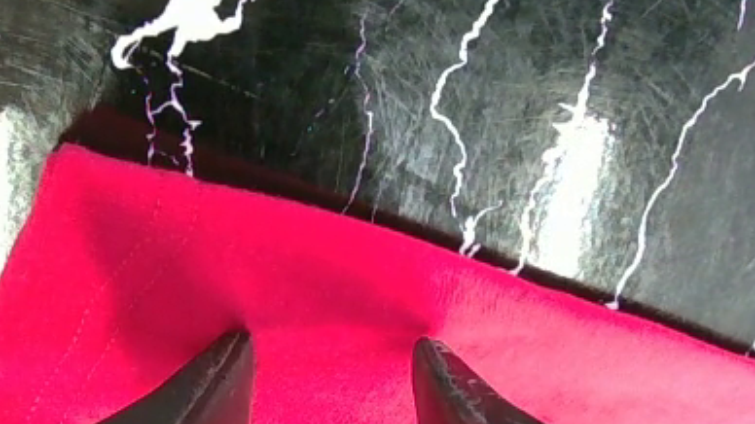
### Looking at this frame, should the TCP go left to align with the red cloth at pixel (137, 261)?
Yes

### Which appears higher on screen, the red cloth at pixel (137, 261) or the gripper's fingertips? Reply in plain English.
The red cloth at pixel (137, 261) is higher in the 2D image.

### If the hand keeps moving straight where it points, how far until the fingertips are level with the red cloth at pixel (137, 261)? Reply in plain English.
Measured along the approach axis, the fingertips are short of the red cloth at pixel (137, 261) by 0.5 cm.

